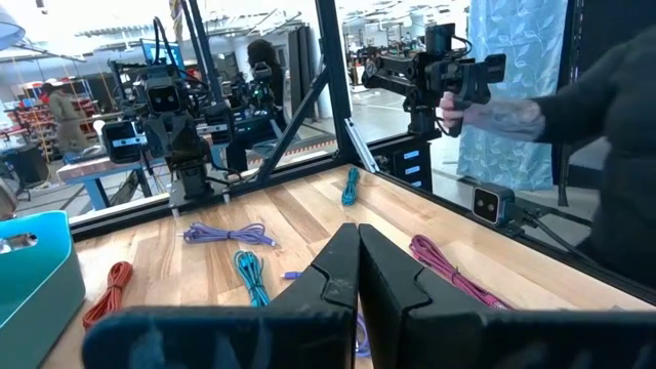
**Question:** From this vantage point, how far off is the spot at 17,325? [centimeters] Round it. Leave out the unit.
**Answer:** 32

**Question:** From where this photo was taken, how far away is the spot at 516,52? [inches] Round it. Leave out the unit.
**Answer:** 93

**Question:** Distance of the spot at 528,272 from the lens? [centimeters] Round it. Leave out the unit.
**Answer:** 36

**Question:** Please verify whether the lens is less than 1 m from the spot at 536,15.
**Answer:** no

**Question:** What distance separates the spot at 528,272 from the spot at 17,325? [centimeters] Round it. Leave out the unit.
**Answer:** 52

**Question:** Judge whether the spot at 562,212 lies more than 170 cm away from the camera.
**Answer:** yes

